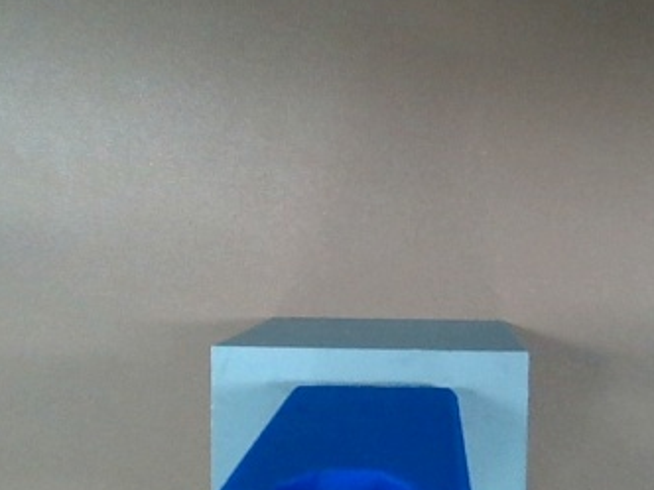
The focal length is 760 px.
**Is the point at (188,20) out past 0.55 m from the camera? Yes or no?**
No

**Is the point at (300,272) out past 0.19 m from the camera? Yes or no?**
Yes

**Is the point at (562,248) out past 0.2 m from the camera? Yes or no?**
Yes

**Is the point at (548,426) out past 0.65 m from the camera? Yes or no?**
No

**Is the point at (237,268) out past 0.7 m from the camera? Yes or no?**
No

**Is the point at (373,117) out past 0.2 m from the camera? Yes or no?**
Yes

